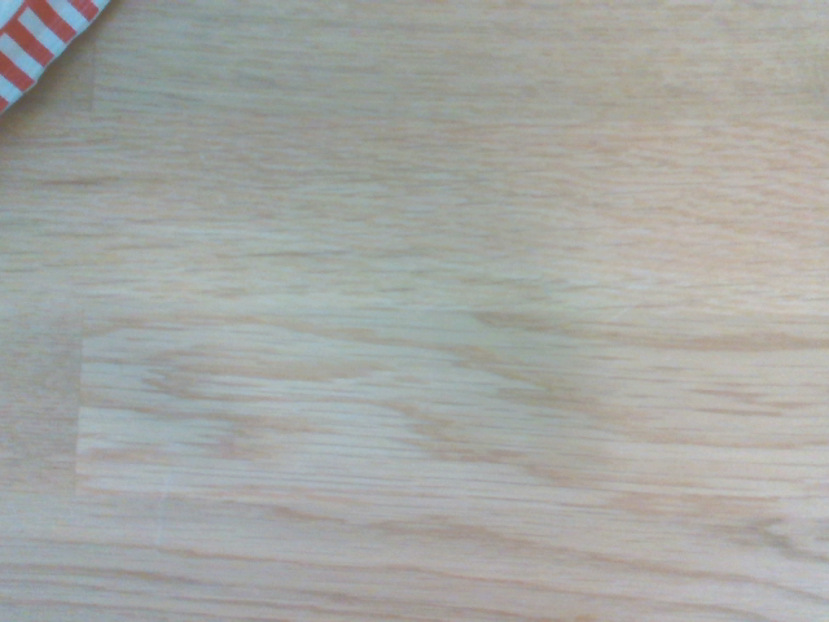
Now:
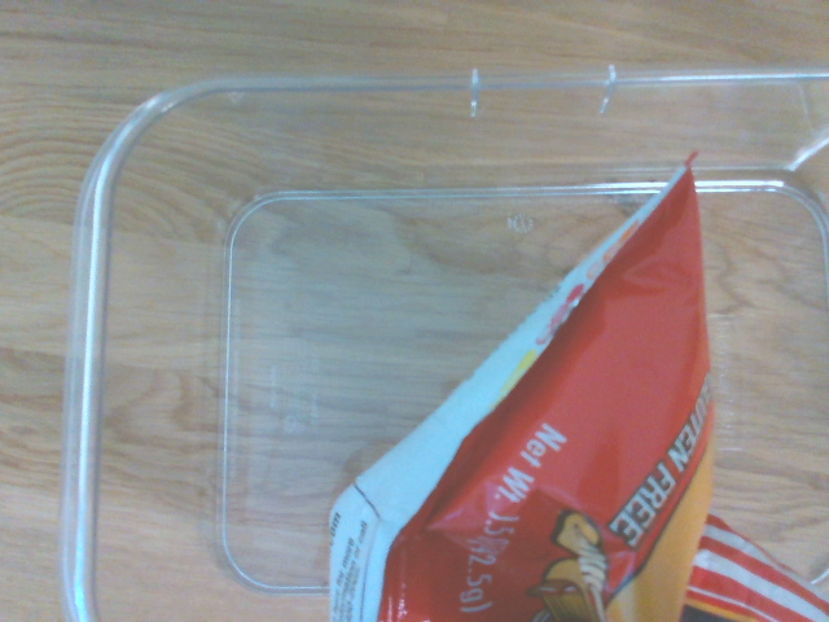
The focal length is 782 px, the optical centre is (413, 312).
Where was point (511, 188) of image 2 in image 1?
out of view
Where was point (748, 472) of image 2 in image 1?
out of view
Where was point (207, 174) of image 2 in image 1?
out of view
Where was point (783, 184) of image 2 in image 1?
out of view
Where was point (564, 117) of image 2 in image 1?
out of view
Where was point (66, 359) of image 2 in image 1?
out of view
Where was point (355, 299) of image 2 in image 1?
out of view
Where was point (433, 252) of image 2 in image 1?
out of view
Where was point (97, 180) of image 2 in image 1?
out of view
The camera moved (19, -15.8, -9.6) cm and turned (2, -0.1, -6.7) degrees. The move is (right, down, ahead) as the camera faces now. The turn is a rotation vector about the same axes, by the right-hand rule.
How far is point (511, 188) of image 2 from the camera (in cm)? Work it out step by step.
Match in image 1: out of view, so can't triangulate
Depth ≈ 32.0 cm
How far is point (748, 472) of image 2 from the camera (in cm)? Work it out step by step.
Match in image 1: out of view, so can't triangulate
Depth ≈ 31.0 cm
